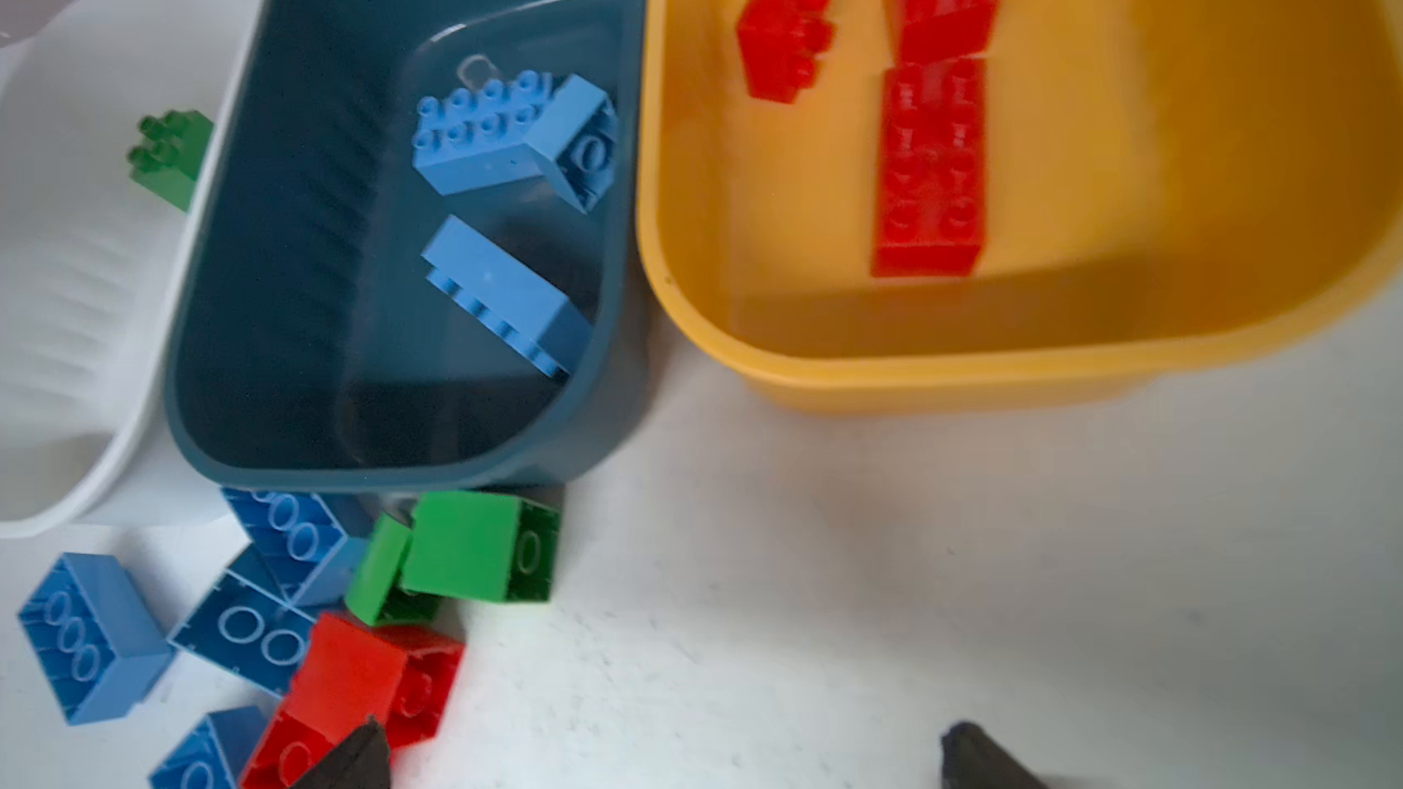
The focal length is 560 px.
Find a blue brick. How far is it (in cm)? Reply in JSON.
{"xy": [103, 653], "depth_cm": 22.4}
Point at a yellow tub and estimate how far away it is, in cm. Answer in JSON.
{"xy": [1224, 149], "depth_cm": 15.3}
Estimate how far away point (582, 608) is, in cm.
19.5
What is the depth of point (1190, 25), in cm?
16.5
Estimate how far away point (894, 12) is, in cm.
20.4
